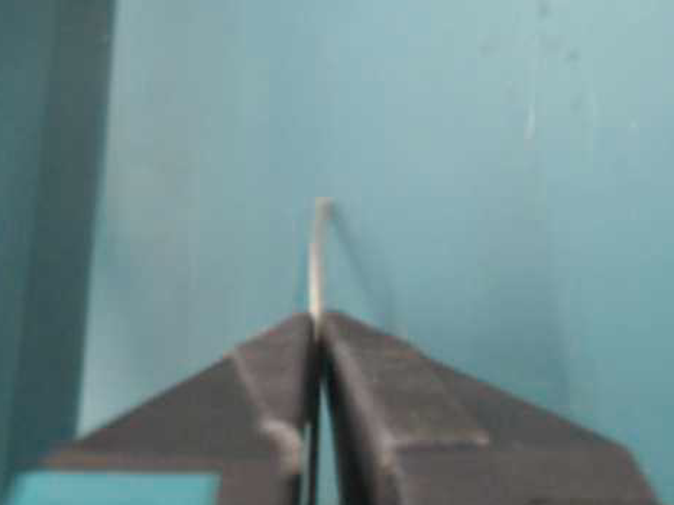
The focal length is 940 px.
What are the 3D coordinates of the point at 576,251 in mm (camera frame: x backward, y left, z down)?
(-201, -50, 0)

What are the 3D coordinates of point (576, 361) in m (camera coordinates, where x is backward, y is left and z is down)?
(-0.192, -0.048, 0.022)

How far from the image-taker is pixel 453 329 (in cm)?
19.5

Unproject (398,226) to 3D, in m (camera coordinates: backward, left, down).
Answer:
(-0.204, -0.013, -0.006)

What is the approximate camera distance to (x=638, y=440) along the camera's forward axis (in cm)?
18.6

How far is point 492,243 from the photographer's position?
0.20 m

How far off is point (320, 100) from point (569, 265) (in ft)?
0.22

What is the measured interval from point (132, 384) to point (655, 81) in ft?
0.43

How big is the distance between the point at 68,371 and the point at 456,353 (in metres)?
0.08

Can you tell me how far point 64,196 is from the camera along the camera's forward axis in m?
0.21

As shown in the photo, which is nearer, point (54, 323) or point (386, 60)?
point (54, 323)

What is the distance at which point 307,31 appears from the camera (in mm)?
221

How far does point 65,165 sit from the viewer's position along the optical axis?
20.9cm

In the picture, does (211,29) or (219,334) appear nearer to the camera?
(219,334)

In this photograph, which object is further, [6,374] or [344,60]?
[344,60]

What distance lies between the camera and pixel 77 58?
0.22 metres

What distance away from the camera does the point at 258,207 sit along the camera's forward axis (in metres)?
0.20

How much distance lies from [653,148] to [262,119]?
0.281ft

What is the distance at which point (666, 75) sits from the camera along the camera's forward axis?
0.22 metres

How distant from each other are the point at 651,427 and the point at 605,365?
0.049 ft

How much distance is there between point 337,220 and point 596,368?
0.202ft
